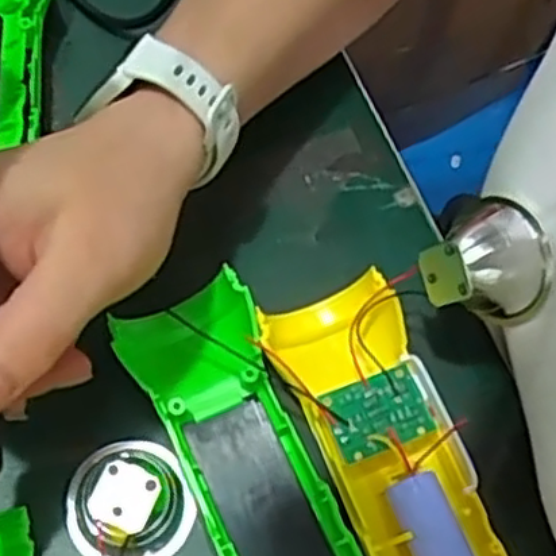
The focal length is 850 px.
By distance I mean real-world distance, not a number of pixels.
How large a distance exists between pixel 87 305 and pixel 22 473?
3.89 inches

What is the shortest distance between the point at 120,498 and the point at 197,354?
0.215 ft

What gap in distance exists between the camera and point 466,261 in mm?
291

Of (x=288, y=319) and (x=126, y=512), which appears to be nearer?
(x=126, y=512)

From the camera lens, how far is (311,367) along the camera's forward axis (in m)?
0.331

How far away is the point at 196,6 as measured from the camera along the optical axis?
0.321 m

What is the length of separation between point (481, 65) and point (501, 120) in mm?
87

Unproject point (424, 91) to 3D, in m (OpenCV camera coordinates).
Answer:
(0.199, -0.257, 1.192)

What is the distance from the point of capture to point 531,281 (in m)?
0.291

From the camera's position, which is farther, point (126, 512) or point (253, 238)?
point (253, 238)

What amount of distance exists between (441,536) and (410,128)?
992 millimetres

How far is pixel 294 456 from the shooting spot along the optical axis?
30.2 centimetres

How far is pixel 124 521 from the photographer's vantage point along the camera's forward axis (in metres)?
0.276

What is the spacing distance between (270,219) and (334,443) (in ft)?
0.343

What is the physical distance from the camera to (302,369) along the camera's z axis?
33.0 centimetres

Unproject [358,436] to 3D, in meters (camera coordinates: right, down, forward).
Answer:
(0.027, 0.054, 0.295)

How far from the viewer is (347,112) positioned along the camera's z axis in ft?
1.258

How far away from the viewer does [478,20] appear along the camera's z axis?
1.156 meters

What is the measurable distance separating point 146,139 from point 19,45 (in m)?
0.131

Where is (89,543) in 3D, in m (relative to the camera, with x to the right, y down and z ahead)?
(-0.066, 0.093, 0.295)
